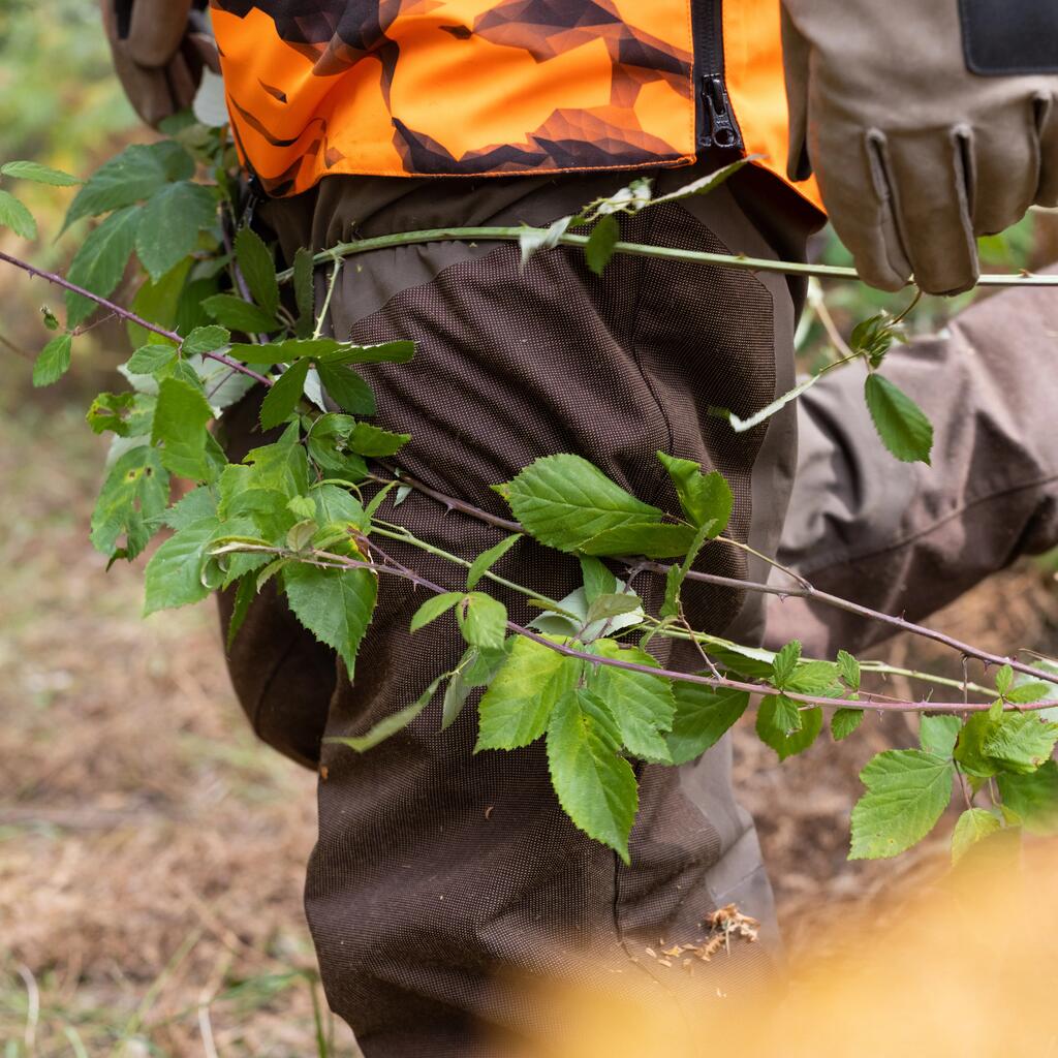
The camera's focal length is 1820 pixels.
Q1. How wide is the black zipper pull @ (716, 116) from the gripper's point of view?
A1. 1.5 cm

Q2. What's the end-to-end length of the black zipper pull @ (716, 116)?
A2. 4.1 cm

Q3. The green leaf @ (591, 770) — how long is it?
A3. 9.4 cm

